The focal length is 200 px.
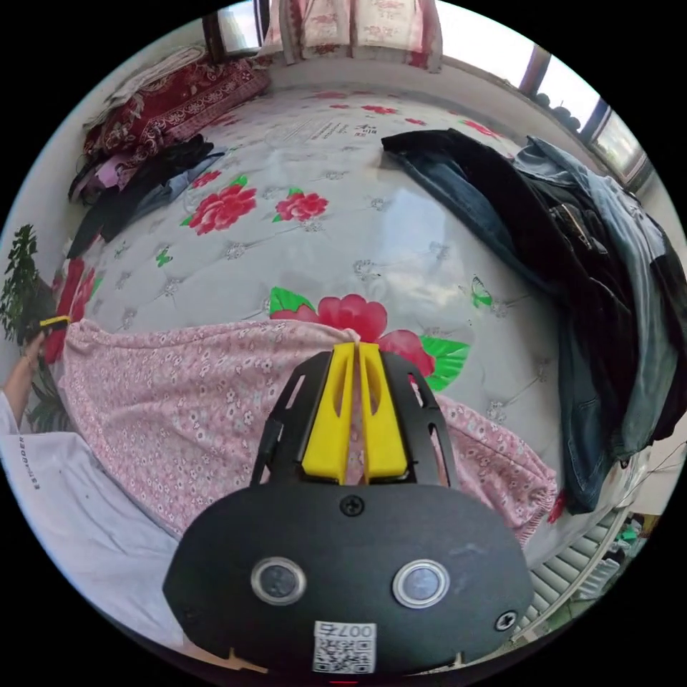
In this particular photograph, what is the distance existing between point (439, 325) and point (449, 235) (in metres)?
0.150

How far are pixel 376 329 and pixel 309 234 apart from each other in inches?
6.17

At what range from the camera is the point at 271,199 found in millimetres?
255

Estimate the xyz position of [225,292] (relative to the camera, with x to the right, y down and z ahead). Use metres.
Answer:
(-0.147, -0.072, 0.217)

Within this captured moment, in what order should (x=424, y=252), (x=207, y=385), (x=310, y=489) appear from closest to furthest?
(x=310, y=489)
(x=207, y=385)
(x=424, y=252)

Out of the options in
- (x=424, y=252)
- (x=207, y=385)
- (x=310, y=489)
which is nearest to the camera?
(x=310, y=489)

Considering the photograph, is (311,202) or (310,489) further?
(311,202)

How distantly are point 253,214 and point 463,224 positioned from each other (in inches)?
12.92

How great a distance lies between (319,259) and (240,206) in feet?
0.633

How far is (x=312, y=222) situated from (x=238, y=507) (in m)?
0.297

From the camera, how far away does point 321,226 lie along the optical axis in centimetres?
24.0

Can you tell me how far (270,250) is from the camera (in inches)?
9.08

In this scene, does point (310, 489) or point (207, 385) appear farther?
point (207, 385)

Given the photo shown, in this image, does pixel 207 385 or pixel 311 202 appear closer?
pixel 207 385

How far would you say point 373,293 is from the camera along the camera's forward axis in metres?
0.216

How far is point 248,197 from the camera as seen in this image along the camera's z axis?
0.258 m

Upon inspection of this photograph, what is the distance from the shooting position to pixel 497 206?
0.671 ft

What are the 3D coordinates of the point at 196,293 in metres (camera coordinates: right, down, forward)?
(-0.197, -0.076, 0.217)

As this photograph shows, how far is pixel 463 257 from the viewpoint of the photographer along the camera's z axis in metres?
0.231

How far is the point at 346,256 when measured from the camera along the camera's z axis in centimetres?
22.8

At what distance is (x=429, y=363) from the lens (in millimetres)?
198

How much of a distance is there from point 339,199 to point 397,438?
12.64 inches

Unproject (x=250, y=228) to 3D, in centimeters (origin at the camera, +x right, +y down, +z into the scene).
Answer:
(-13.6, -17.7, 24.1)
